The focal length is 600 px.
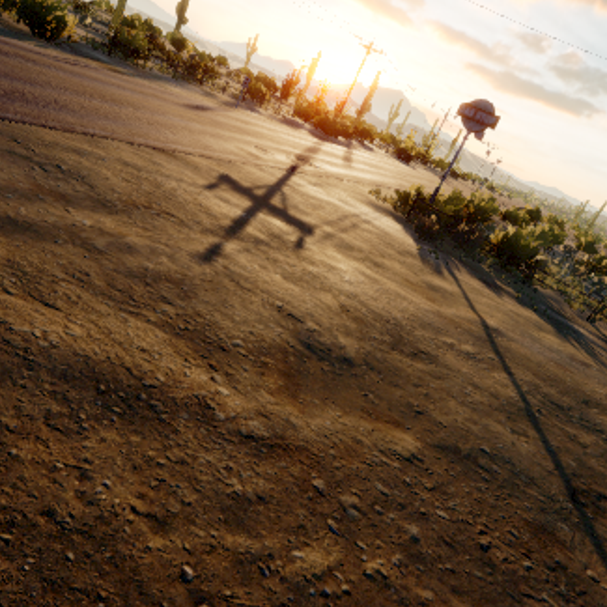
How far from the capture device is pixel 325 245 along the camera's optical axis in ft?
41.5

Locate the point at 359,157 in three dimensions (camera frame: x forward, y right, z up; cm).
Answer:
(4235, 373, 975)

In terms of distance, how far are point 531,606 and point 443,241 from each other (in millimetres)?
17127

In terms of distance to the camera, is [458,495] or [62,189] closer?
[458,495]

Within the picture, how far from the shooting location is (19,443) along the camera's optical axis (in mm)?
3637

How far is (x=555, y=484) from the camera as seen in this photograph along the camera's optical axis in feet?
23.4

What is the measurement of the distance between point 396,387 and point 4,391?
493 cm

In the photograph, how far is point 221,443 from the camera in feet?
15.6

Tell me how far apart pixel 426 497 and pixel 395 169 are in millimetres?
45997

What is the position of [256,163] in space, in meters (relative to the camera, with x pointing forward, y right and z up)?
(17.74, -1.39, 3.97)

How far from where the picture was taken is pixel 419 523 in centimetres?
511

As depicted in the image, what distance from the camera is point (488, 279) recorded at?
1882 cm

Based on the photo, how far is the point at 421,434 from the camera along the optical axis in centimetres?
674

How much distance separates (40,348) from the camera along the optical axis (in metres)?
4.55

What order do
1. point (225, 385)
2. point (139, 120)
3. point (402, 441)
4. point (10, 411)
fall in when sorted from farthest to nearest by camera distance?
point (139, 120) → point (402, 441) → point (225, 385) → point (10, 411)

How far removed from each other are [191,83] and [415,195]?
15.9 meters

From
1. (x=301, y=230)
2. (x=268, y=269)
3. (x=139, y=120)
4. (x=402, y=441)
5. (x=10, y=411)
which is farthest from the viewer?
(x=139, y=120)

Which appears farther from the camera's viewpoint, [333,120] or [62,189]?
[333,120]

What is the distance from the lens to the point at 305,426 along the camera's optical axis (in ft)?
18.6

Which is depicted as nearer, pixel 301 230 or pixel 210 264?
pixel 210 264

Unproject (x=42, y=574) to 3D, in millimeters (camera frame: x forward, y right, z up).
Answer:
(2927, -1367, -1416)

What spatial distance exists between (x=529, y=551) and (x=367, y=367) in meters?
2.99

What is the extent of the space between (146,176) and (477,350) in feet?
21.7
